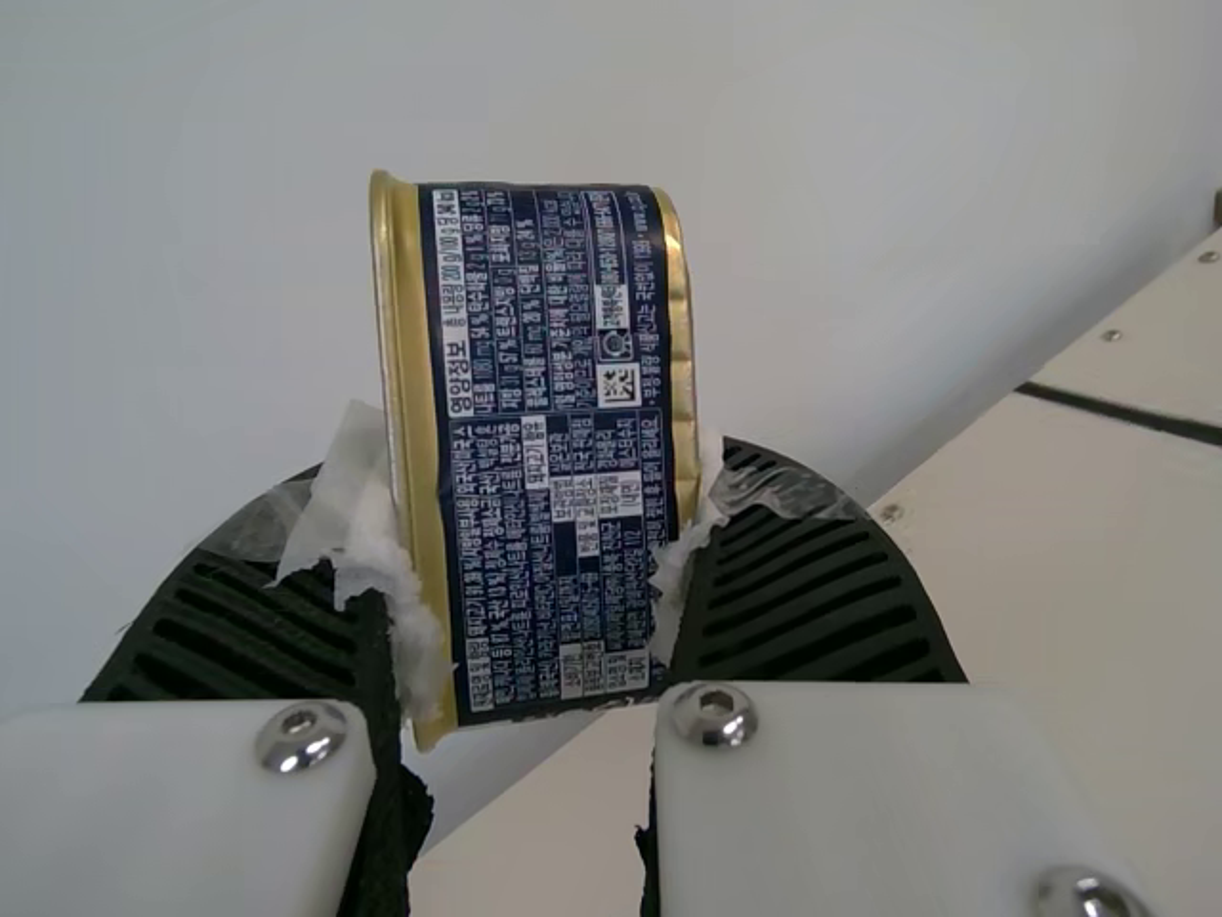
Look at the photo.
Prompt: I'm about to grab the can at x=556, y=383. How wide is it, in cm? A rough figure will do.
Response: 4 cm.

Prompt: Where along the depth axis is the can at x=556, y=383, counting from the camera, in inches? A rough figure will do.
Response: 4 in.

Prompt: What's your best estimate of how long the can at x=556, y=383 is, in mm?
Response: 76 mm.

